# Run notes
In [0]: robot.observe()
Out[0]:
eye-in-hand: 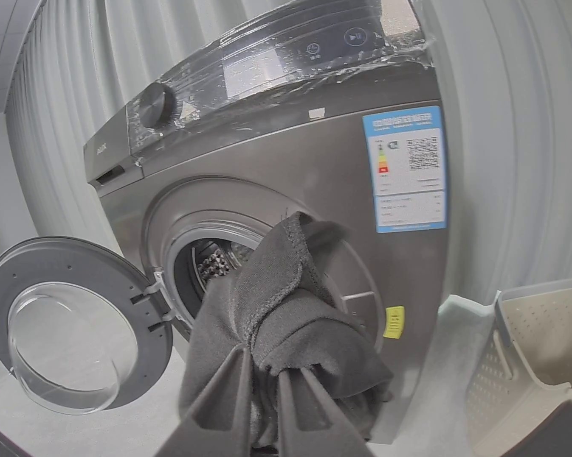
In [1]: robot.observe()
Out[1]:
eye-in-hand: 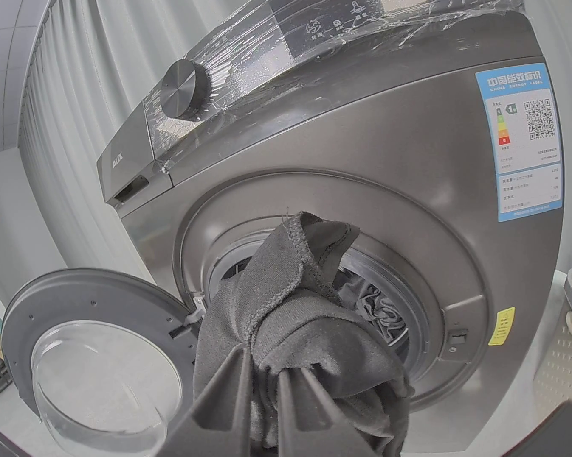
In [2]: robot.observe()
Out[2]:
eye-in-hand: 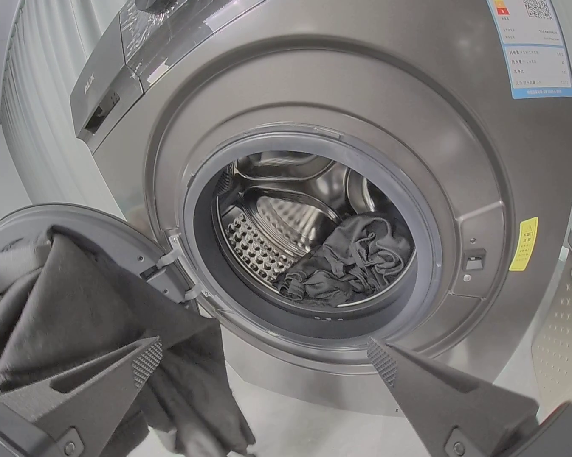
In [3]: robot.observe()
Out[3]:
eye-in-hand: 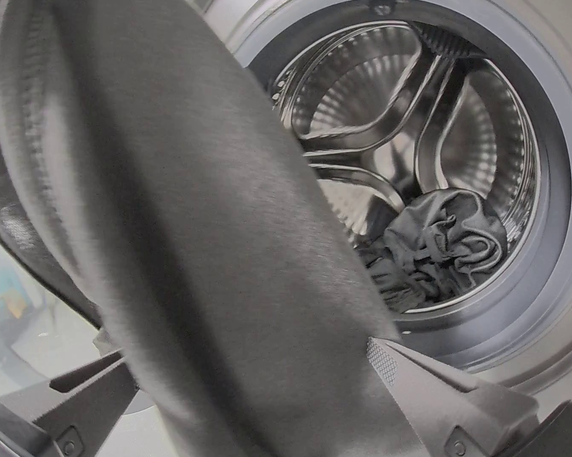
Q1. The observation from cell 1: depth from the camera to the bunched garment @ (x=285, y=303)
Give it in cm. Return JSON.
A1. {"value_cm": 8.5}

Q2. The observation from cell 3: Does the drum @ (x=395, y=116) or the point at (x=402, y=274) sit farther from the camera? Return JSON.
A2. {"value": "drum @ (x=395, y=116)"}

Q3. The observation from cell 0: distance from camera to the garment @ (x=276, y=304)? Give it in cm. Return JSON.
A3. {"value_cm": 8.5}

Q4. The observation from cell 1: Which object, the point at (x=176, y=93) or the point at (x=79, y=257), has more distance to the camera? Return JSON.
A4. {"value": "point at (x=79, y=257)"}

